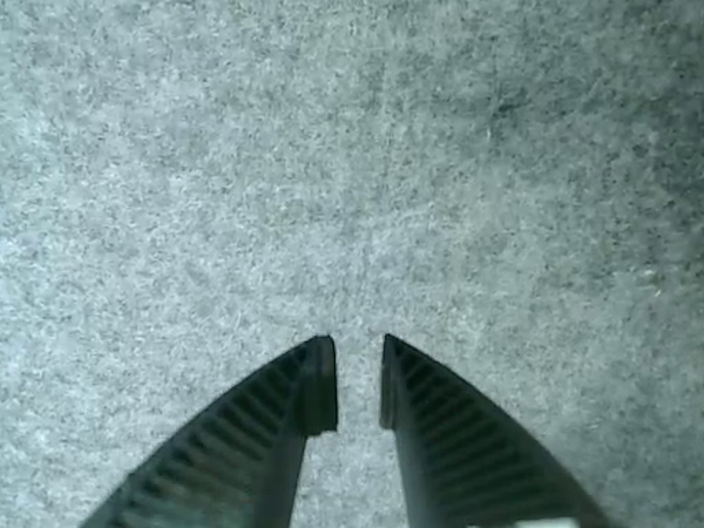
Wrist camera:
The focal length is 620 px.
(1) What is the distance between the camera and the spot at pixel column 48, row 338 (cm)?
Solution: Looks like 18.9 cm.
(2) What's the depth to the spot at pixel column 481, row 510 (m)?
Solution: Estimated at 0.088 m.
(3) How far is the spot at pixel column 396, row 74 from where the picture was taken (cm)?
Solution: Somewhere near 17.2 cm.
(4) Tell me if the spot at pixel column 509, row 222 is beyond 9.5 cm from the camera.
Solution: Yes.
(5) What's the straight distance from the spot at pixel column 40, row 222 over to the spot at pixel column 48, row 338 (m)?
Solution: About 0.035 m apart.
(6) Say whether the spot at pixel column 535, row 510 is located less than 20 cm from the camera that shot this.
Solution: Yes.
